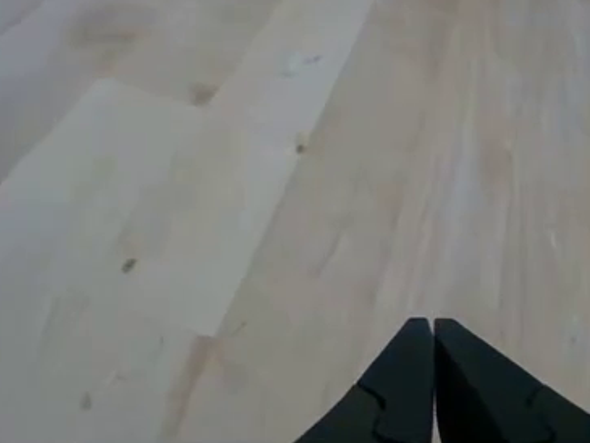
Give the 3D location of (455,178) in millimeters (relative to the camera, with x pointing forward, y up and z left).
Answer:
(228, 19, -72)

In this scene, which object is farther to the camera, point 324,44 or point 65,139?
point 324,44

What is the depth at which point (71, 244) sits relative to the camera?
0.192 meters

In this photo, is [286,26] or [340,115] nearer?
[340,115]

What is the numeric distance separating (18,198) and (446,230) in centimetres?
15.9

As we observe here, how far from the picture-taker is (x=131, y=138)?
223mm

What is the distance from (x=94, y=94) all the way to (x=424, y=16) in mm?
184

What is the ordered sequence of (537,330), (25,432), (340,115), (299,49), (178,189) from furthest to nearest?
(299,49)
(340,115)
(178,189)
(537,330)
(25,432)

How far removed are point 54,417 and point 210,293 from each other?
0.057 meters

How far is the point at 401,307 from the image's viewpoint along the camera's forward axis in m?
0.187

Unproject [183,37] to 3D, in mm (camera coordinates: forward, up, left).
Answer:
(265, 87, 52)

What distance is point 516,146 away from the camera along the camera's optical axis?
0.806ft

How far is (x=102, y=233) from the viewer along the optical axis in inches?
7.70

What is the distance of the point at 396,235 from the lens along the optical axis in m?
0.206

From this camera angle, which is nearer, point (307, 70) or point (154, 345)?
point (154, 345)

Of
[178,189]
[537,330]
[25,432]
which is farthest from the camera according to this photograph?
[178,189]

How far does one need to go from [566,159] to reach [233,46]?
0.569ft

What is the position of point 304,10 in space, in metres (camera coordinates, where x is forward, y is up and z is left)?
(0.292, 0.115, -0.006)

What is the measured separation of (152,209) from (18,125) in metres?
0.065

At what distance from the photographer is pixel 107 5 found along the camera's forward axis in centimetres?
27.3

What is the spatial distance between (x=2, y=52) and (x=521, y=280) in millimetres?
237

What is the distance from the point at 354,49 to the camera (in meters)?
0.277

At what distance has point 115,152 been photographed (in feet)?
0.717
